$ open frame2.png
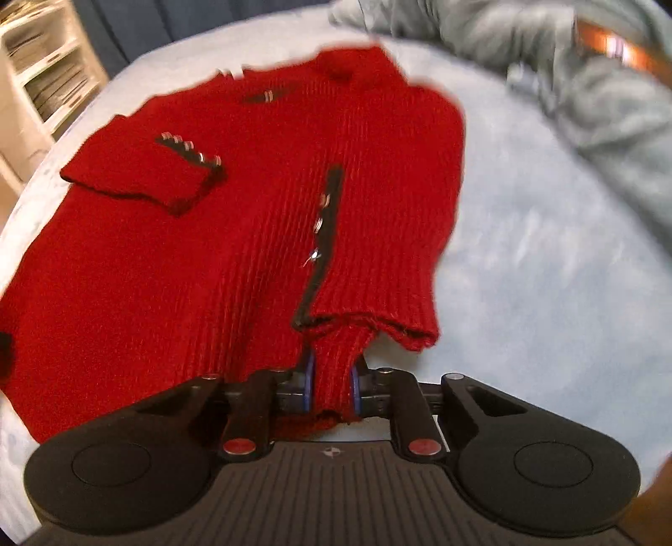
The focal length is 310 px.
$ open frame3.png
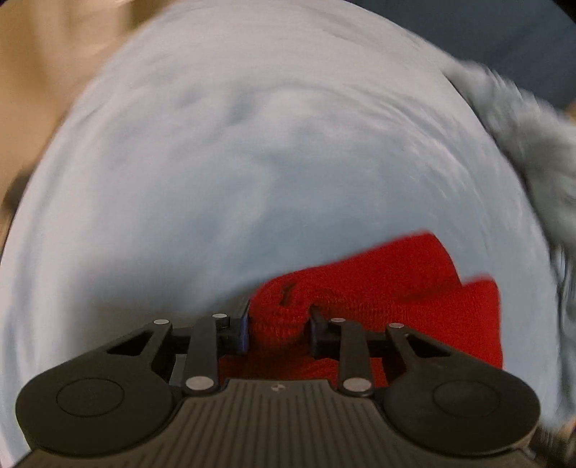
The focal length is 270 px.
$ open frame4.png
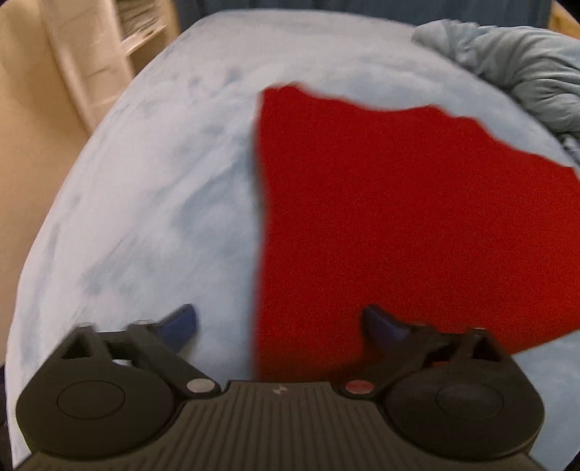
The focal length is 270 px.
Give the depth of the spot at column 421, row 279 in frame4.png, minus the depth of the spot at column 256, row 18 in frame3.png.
-25.9 centimetres.

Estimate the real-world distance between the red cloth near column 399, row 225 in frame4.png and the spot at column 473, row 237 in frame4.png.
About 7.4 centimetres.

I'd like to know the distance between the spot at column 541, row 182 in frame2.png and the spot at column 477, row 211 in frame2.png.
About 10.6 centimetres.

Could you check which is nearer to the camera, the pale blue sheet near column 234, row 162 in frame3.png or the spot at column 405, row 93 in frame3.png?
The pale blue sheet near column 234, row 162 in frame3.png.

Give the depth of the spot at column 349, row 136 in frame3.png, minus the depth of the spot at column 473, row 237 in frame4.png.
14.1 centimetres.

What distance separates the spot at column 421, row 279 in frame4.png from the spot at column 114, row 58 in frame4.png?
About 95.9 centimetres.

